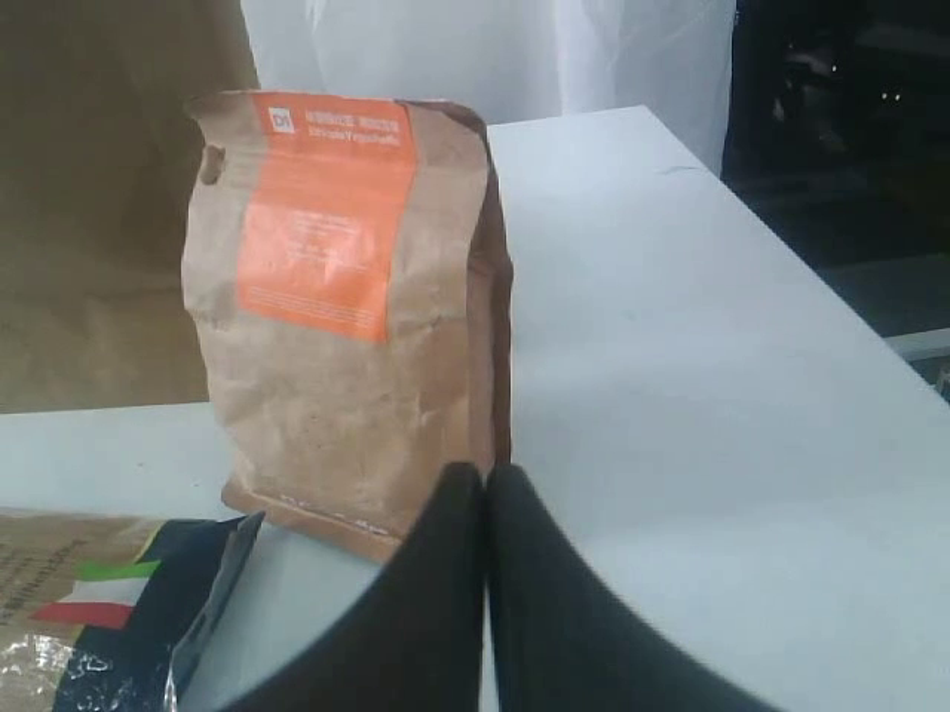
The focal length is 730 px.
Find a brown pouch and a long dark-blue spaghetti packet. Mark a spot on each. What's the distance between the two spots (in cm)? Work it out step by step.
Brown pouch: pixel (348, 266), depth ≈ 26.5 cm
Long dark-blue spaghetti packet: pixel (113, 601), depth ≈ 29.8 cm
Gap across the image ≈ 16.6 cm
Depth gap = 29.8 - 26.5 = 3.3 cm
Total distance = √(gap across the image² + depth gap²) = √(16.6² + 3.3²) = 16.9 cm
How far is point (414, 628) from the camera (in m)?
0.07
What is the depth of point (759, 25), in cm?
218.7
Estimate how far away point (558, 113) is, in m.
0.81
